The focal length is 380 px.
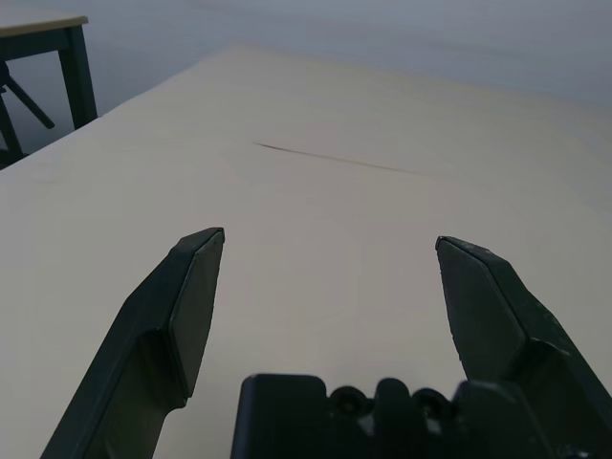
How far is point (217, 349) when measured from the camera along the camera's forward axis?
192 millimetres

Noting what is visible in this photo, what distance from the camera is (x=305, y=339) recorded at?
20.3 cm

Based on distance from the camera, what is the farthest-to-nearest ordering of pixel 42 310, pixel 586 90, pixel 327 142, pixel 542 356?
pixel 586 90, pixel 327 142, pixel 42 310, pixel 542 356

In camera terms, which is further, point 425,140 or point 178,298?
point 425,140

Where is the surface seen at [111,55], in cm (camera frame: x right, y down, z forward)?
(-70.1, -63.5, 134.6)

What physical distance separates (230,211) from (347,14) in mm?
962

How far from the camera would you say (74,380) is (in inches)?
6.61

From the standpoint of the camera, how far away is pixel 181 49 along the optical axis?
126.3 cm

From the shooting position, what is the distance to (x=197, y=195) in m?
0.314

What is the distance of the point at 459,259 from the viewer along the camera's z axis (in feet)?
0.349

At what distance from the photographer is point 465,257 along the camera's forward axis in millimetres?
104

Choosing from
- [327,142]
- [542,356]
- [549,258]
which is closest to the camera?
[542,356]

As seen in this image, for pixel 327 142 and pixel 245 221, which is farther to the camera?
pixel 327 142

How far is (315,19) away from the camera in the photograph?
107.2 cm

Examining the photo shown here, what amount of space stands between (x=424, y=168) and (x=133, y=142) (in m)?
0.307

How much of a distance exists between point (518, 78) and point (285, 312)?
1083 millimetres

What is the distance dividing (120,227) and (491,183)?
1.151 ft

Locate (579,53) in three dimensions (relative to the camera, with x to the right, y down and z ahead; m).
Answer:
(0.689, -0.450, 0.939)

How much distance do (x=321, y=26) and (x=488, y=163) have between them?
839mm

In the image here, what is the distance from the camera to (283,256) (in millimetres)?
260

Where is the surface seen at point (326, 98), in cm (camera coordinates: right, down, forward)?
(3.2, -21.0, 59.0)

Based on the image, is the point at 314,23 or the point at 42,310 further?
the point at 314,23
